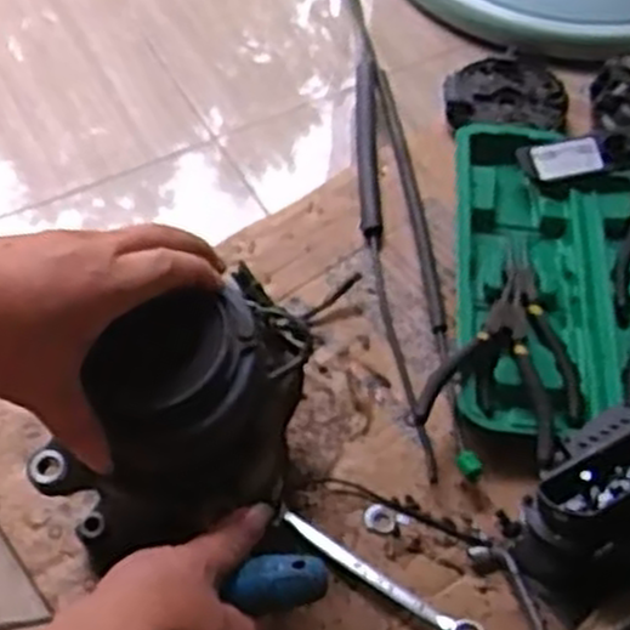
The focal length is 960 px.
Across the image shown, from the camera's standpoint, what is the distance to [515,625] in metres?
0.619

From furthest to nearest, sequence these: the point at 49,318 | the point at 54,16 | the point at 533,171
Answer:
the point at 54,16
the point at 533,171
the point at 49,318

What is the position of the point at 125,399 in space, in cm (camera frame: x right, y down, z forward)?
(-9.2, 4.1, 45.6)

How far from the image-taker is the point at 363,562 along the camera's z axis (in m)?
0.626

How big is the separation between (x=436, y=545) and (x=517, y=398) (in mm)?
128

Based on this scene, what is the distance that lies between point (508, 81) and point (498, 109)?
0.036 metres

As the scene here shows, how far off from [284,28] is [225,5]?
8.0 cm

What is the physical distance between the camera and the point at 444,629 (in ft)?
1.953

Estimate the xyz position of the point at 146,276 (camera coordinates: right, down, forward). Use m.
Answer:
(-0.080, -0.018, 0.449)

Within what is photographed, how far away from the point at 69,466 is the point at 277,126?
0.454 m

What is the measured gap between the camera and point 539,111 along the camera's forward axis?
89.8cm

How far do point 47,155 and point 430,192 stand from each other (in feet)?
1.120

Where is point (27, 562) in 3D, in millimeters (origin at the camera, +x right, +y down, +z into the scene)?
(-196, 168, 625)

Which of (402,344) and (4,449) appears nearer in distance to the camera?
(4,449)

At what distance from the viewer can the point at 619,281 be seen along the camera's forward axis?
0.785 meters

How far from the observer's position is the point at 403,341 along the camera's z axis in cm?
74.8

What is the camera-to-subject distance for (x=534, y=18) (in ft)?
3.243

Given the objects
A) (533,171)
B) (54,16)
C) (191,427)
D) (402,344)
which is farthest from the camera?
(54,16)

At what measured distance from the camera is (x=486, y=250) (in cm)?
79.9

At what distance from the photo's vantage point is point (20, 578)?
619 millimetres

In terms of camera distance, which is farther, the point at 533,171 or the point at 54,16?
the point at 54,16

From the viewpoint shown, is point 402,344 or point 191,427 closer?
point 191,427

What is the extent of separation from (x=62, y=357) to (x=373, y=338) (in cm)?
36.1
